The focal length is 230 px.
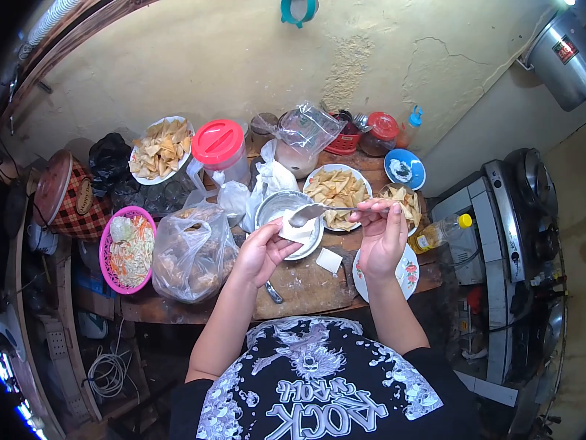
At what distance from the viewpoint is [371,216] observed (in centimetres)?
32.3

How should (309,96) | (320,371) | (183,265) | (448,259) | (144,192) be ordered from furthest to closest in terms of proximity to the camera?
(448,259) → (144,192) → (309,96) → (183,265) → (320,371)

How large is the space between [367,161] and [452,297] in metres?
1.443

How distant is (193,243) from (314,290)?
343mm

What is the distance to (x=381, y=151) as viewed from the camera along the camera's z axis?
69.4 cm

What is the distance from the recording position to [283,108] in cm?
63.3

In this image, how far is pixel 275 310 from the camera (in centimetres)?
57.6

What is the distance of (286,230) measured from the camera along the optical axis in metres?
0.392

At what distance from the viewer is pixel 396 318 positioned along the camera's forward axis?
12.08 inches

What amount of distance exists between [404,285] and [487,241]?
0.881m

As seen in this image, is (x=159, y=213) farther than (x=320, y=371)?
Yes

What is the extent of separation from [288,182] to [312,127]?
0.169 meters

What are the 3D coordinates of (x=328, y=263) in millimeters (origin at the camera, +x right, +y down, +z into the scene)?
(99, 122, 614)

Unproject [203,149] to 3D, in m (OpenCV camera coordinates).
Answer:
(-0.208, -0.162, 0.476)

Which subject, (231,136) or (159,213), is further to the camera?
(159,213)

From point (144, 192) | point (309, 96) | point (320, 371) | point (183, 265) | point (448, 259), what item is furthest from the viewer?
point (448, 259)

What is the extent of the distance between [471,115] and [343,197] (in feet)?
2.103

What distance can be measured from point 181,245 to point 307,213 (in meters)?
0.321

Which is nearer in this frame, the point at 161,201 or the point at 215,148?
the point at 215,148

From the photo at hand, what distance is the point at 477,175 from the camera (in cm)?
102.4

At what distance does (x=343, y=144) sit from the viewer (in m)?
0.694

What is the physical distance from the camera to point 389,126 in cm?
62.1

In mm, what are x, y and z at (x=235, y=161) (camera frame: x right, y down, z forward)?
(-141, -140, 525)
